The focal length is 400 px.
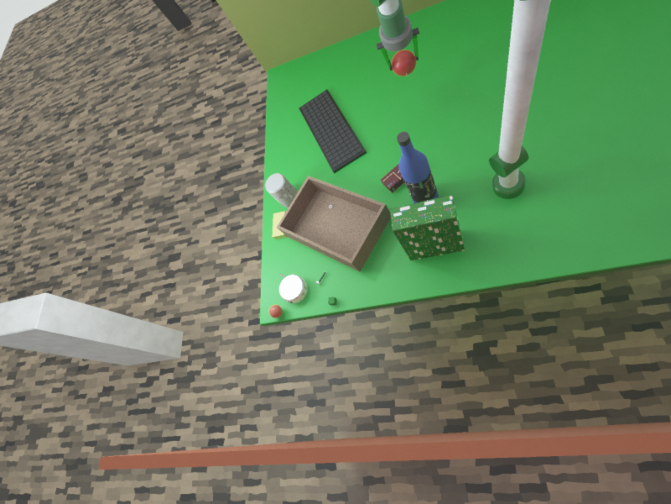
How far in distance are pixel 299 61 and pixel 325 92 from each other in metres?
0.261

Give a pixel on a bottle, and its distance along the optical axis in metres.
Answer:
(416, 170), 1.023 metres

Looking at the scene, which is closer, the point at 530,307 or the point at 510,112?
the point at 510,112

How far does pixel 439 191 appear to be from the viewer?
3.931 feet

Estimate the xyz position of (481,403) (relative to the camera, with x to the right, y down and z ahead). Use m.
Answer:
(0.577, 0.601, 1.596)

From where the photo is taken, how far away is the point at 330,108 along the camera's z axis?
4.826ft

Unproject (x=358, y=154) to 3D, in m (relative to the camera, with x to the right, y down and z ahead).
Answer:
(0.077, -0.327, 1.347)

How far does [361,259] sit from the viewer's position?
1.173 metres

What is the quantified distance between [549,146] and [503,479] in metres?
1.182

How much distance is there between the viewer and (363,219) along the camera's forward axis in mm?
1258

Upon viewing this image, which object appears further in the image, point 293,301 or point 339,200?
point 339,200

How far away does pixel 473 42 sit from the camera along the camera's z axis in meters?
1.357

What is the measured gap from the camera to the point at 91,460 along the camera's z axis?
2199 mm

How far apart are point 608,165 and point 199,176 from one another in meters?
2.367

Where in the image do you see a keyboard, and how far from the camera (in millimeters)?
(332, 131), 1425 millimeters

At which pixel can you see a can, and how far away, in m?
(281, 189), 1.299 m

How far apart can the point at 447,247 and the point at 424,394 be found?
86.4 centimetres

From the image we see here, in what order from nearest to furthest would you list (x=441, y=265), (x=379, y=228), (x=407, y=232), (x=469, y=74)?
1. (x=407, y=232)
2. (x=441, y=265)
3. (x=379, y=228)
4. (x=469, y=74)

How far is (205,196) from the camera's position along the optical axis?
2634 millimetres

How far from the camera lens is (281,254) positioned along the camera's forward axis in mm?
1331
